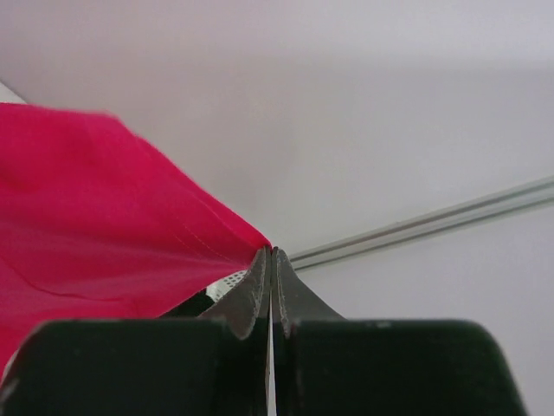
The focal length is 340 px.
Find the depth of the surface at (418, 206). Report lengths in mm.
approx. 548 mm
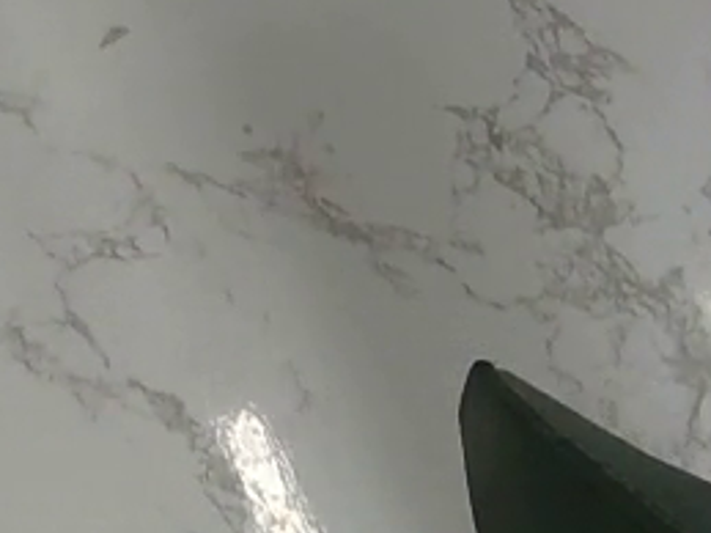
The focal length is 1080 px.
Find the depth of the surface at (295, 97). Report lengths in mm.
approx. 400 mm
